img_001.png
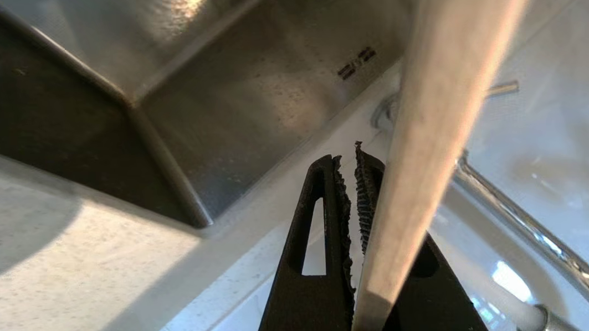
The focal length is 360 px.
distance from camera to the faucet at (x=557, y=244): 32.1 cm
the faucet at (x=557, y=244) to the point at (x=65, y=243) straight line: 41.4 cm
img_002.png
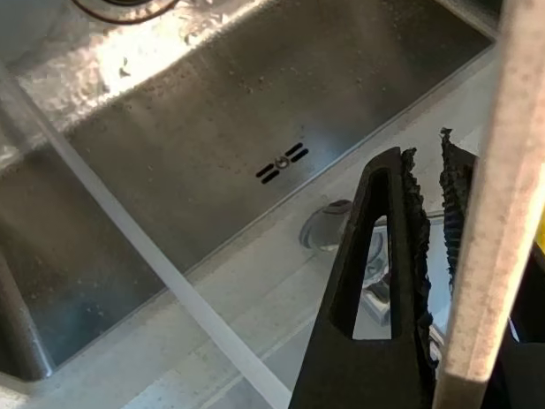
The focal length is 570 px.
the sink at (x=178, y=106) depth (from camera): 55.4 cm
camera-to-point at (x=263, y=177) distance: 50.7 cm
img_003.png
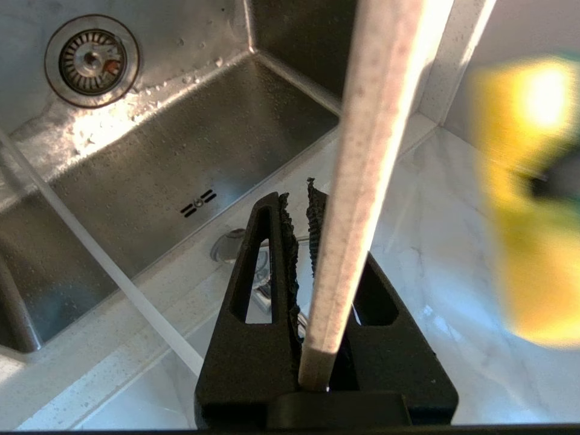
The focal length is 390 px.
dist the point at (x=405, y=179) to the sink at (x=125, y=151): 43.0 cm
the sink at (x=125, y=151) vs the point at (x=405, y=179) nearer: The sink at (x=125, y=151)
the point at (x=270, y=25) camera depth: 57.1 cm
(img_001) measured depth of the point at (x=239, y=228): 39.9 cm
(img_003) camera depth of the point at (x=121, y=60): 47.8 cm
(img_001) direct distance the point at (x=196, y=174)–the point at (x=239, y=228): 7.8 cm
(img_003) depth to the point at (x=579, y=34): 48.2 cm
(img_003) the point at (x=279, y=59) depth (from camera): 60.4 cm
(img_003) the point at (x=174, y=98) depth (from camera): 56.4 cm
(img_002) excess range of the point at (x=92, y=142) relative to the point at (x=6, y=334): 8.7 cm
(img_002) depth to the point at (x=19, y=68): 50.6 cm
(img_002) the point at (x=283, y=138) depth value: 52.0 cm
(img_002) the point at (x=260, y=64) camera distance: 55.9 cm
